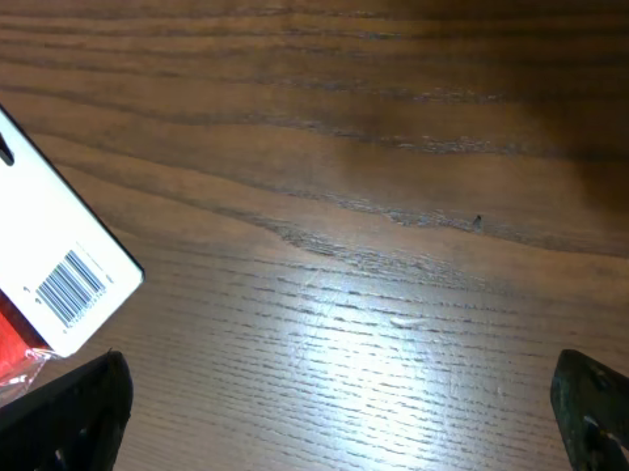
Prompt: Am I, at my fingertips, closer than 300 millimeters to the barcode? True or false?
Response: true

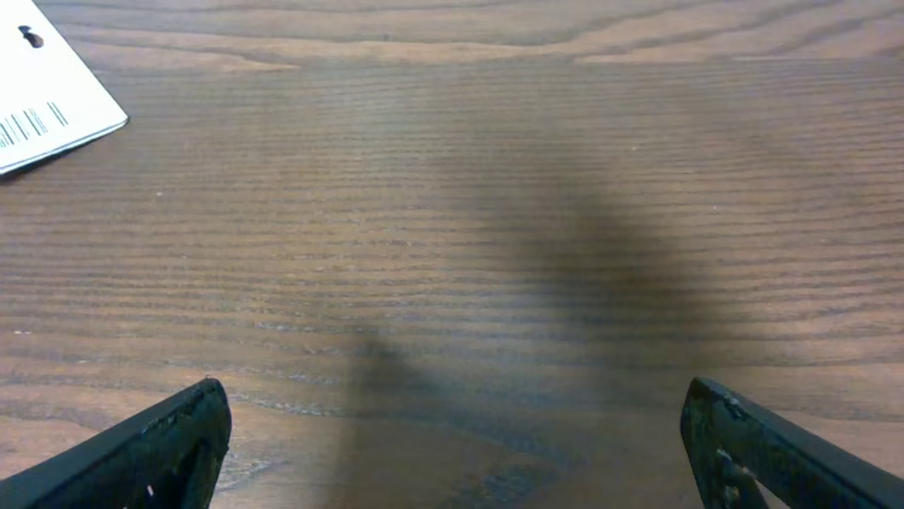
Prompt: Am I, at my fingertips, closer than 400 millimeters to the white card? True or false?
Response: true

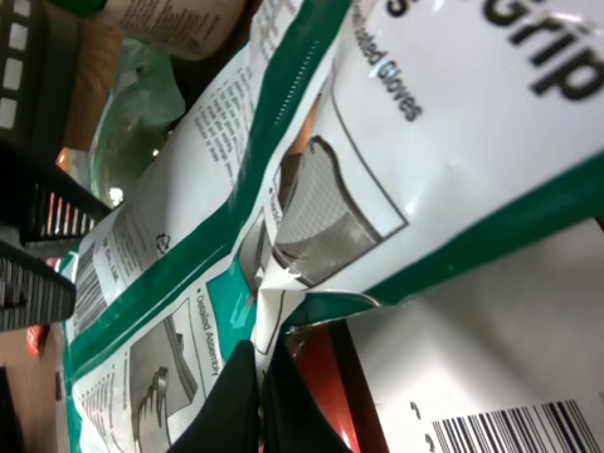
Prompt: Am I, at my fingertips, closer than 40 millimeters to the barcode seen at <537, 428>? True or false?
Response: false

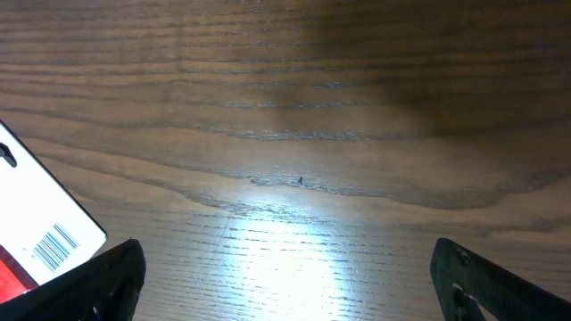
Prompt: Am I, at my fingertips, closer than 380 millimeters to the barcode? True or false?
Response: true

